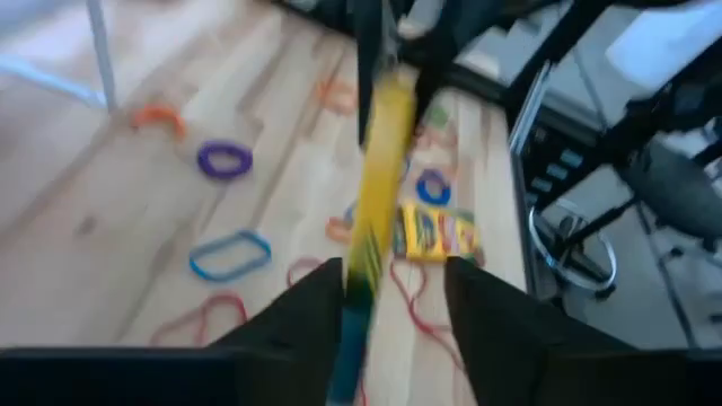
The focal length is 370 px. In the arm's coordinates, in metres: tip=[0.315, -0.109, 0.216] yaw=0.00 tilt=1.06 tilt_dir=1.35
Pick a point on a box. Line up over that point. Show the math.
Box: at (378, 169)
Where the gripper would land: (270, 404)
Gap right in the picture ≈ -0.011 m (measured in the arm's xy plane; from this camera angle, the point appears right of the landing spot)
Gap up in the picture ≈ 0.026 m
Picture right, in the arm's axes = (cos(yaw), sin(yaw)) = (cos(0.00), sin(0.00)) = (1.000, 0.000)
Picture up, in the arm's axes = (-sin(yaw), cos(yaw)) = (0.000, 1.000)
Move = gap right × picture right + gap up × picture up = -0.011 × (1.000, 0.000) + 0.026 × (0.000, 1.000) = (-0.011, 0.026) m
New position = tip + move = (0.315, -0.109) + (-0.011, 0.026) = (0.304, -0.083) m
Length of the move = √((-0.011)² + 0.026²) = 0.028 m
Lined up before moving (within 0.02 m)? 0.028 ≥ 0.02, so no
